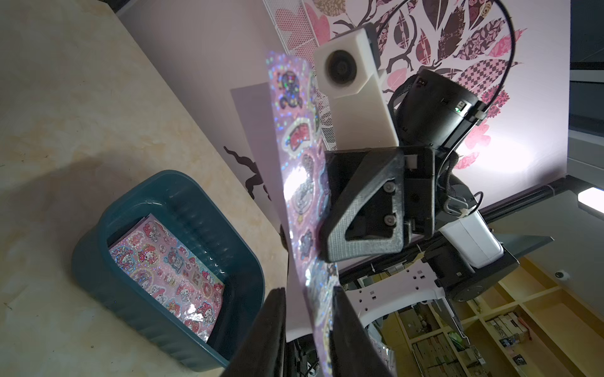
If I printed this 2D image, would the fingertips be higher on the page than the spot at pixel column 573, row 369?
yes
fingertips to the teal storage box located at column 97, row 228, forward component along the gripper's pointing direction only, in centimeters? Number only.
8.7
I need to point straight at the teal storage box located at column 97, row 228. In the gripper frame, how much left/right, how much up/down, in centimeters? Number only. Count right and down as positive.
(-18.3, 3.1)
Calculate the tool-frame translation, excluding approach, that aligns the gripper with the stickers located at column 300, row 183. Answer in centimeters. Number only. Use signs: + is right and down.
(-0.2, -4.8)
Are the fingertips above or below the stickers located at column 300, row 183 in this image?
below
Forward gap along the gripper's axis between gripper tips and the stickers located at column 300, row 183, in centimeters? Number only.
1.5
